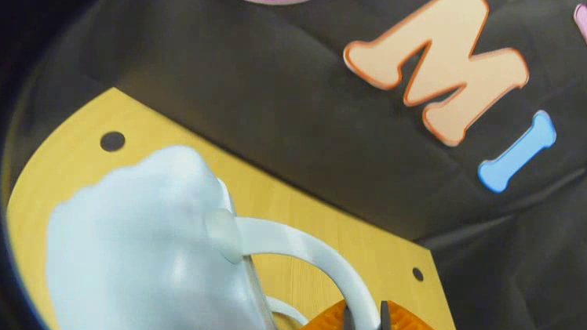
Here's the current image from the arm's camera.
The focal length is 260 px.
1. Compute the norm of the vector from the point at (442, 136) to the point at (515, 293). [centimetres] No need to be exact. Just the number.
69
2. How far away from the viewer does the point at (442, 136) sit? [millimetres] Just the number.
448
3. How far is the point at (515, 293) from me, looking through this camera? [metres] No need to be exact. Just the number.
0.48
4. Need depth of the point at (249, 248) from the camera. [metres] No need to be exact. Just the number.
0.13
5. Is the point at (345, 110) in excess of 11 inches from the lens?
yep
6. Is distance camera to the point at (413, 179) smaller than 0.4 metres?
nope
